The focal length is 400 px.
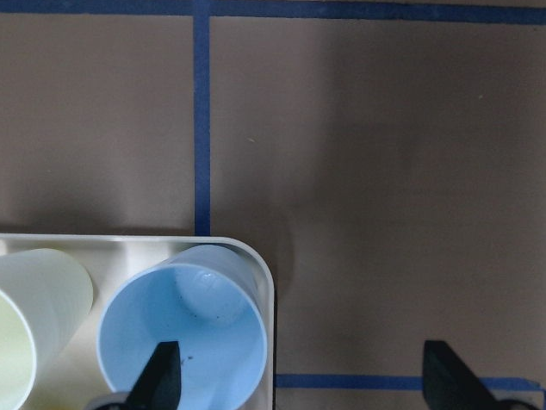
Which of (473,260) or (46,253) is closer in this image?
(46,253)

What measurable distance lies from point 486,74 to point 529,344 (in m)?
0.180

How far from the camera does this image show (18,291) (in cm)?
18.3

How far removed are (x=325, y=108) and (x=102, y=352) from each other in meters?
0.180

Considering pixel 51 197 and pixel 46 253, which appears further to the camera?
pixel 51 197

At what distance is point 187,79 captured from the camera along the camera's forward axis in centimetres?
24.4

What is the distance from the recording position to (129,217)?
0.839 feet

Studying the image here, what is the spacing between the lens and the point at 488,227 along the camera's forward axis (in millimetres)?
256

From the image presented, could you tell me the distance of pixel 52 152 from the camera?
0.820ft

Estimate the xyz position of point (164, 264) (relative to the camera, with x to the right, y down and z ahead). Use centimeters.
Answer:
(-4.9, 2.7, 18.0)

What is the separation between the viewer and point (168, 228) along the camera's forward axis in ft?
0.843

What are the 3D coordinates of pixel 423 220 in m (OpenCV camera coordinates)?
(0.096, 0.010, 0.256)

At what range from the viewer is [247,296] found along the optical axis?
0.590ft

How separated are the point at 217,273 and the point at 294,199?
0.088 metres

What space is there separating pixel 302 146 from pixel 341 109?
0.033 meters

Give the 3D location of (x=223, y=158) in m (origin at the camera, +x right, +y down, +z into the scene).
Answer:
(-0.031, -0.029, 0.251)

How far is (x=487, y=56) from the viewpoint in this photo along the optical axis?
0.794 ft

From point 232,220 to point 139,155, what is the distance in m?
0.070

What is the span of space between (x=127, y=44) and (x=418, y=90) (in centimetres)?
18.0

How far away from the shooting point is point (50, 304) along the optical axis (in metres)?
0.201
